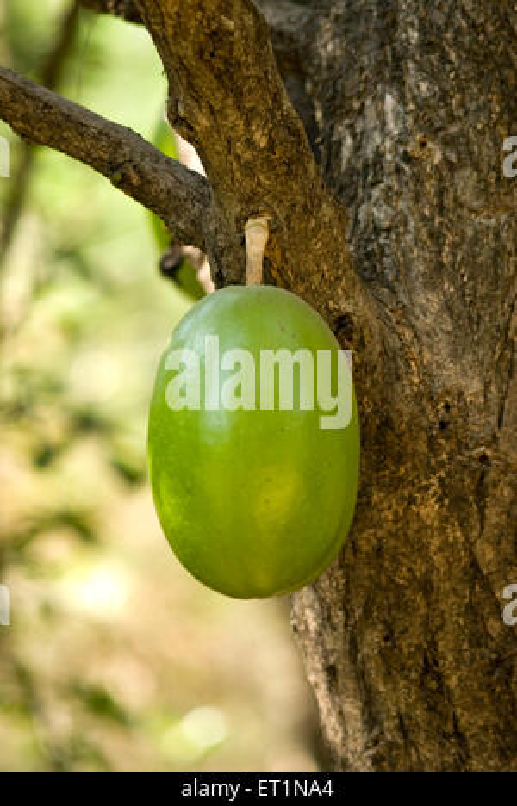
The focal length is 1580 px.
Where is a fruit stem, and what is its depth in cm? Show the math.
Position in the image: (255, 248)
Endpoints: (254, 285), (259, 216)
Apparent span = √((259 - 254)² + (285 - 216)²) = 69 px
True span ≈ 4.1 cm
Distance from the camera = focal length · true span / apparent span = 1580 · 4.1 / 69 = 93.9 cm
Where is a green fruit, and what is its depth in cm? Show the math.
Position in the image: (252, 455)
Endpoints: (235, 286), (262, 596)
Apparent span = √((262 - 235)² + (596 - 286)²) = 311 px
True span ≈ 17.5 cm
Distance from the camera = focal length · true span / apparent span = 1580 · 17.5 / 311 = 88.9 cm
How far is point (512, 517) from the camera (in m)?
1.034
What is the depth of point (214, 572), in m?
0.898
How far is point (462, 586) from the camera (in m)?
1.038
